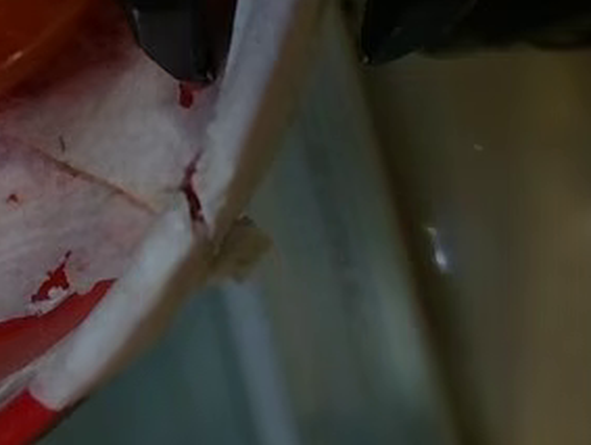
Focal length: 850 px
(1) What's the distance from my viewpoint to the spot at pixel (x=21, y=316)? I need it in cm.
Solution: Roughly 12.5 centimeters.
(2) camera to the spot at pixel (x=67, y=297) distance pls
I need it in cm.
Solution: Approximately 12.1 centimeters.
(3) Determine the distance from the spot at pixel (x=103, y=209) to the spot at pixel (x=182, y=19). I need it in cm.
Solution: Approximately 5.1 centimeters.
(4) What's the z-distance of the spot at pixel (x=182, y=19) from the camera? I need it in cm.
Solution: That's 7.9 centimeters.
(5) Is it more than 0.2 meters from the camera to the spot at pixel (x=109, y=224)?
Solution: no
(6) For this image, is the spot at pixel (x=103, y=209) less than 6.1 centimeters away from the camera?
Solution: no
